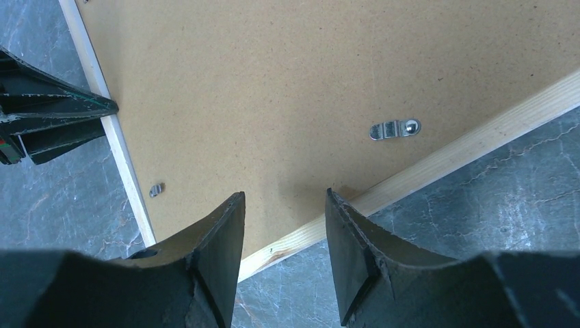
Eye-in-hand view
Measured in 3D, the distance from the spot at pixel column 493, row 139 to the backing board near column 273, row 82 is 11.8cm.
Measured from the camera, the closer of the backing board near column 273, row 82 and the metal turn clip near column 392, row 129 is the metal turn clip.
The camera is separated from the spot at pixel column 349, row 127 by 15.8cm.
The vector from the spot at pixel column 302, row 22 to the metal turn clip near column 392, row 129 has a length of 8.3cm.
